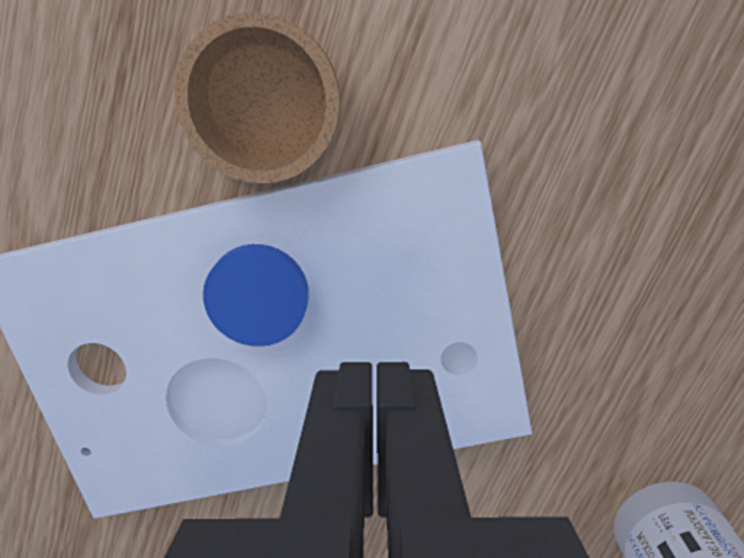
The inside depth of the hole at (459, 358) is 0.2 inches.
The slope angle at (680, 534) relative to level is 90°.
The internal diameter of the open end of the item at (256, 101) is 1.9 inches.
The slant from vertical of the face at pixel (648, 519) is 1°.
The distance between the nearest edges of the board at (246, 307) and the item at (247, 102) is 0.3 inches.
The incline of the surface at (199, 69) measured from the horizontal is 87°.
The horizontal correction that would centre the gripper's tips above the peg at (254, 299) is 2.0 inches.
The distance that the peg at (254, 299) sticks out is 0.3 inches.
